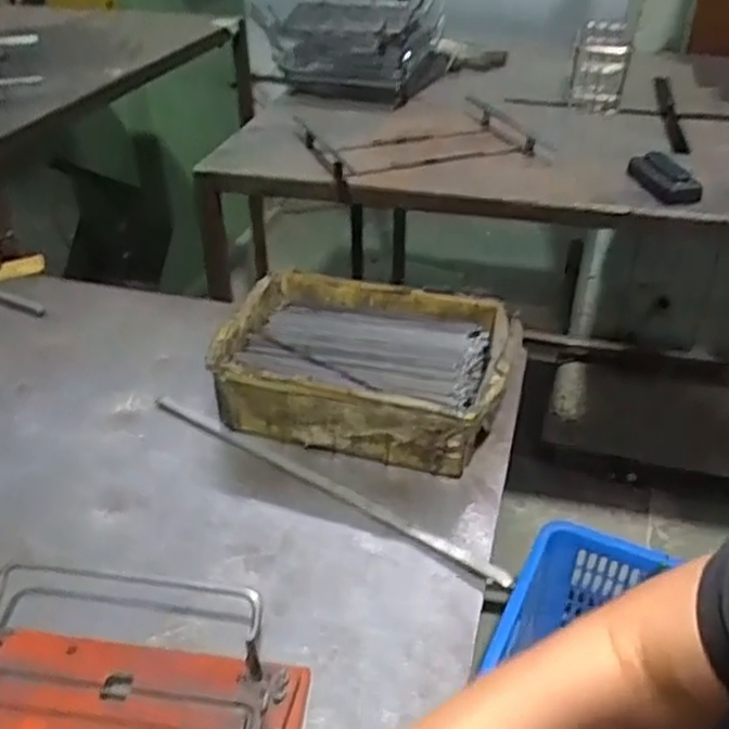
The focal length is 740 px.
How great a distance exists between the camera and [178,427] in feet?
2.202

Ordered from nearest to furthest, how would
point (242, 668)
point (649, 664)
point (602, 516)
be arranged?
1. point (649, 664)
2. point (242, 668)
3. point (602, 516)

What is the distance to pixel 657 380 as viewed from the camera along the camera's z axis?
1.684 metres

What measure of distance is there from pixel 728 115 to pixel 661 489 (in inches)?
29.78

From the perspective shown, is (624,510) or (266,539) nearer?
(266,539)

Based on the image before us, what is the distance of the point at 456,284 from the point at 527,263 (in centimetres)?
24.9

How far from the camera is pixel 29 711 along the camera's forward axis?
44.6 cm

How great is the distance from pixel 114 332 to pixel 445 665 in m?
0.510

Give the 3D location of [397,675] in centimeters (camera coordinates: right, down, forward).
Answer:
(2.2, 20.4, 48.6)

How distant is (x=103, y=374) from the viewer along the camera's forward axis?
0.759m

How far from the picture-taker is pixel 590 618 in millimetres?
351

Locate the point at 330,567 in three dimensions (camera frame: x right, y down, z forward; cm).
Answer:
(-2.5, 15.1, 55.2)

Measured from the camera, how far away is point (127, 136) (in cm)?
199.6

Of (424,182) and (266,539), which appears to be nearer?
(266,539)

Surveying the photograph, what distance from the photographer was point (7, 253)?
0.939 m

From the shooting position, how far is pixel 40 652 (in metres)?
0.478

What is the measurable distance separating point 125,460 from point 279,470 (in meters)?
0.136

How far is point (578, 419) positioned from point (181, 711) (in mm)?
1374

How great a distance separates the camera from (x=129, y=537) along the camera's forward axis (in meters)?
0.569

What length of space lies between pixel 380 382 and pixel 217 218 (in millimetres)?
448

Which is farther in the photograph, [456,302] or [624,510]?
[624,510]

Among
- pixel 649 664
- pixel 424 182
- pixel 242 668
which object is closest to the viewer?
pixel 649 664

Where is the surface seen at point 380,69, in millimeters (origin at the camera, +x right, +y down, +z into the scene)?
(24, -453, 1141)
